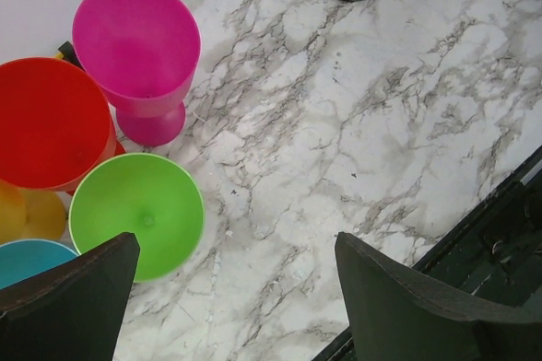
Q1. Looking at a see-through print of this image from the printed side, is the red cup at x=40, y=128 to the left or right of the magenta cup at x=135, y=36?
A1. Left

Q2. Suppose the frame gets spun around a half turn. Would the magenta cup at x=135, y=36 then be to the right or left of the cyan cup at x=13, y=262?
A2. Left

Q3. If air were blown at the red cup at x=40, y=128 from the outside inward toward the photo's middle, which way would the red cup at x=40, y=128 be pushed, left or right?
A3. Right

